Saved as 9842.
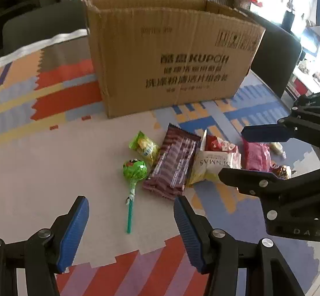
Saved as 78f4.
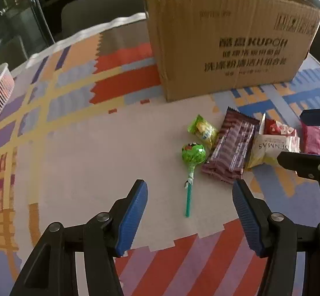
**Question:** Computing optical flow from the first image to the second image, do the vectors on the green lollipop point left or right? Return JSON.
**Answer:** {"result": "right"}

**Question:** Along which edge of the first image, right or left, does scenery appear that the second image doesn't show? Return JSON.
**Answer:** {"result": "right"}

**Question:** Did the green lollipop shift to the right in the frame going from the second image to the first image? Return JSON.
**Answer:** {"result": "no"}

